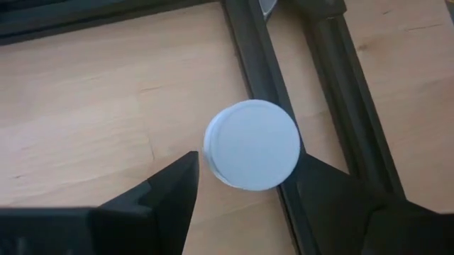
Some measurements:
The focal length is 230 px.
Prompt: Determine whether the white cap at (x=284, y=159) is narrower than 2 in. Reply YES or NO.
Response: YES

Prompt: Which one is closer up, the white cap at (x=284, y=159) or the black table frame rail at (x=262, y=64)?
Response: The white cap

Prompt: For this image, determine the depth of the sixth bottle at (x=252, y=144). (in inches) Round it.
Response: ~4 in

